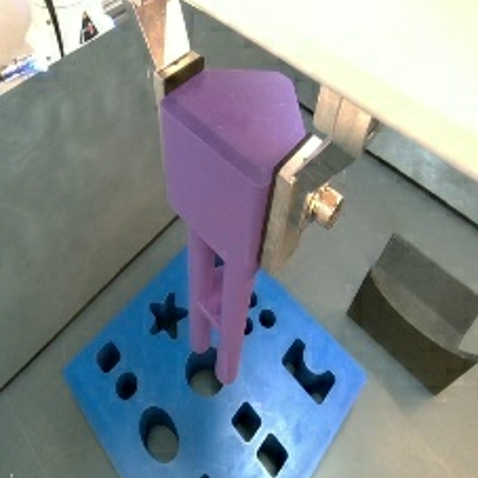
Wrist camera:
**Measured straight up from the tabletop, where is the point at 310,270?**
0.000 m

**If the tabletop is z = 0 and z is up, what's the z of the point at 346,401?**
0.050 m

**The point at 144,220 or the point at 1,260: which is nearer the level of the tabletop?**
the point at 144,220

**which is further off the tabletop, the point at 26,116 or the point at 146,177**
the point at 26,116

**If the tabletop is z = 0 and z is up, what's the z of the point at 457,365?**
0.053 m

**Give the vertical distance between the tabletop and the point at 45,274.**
0.051 m

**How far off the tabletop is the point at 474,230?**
0.000 m

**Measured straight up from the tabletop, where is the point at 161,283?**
0.048 m

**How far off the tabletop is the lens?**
0.371 m

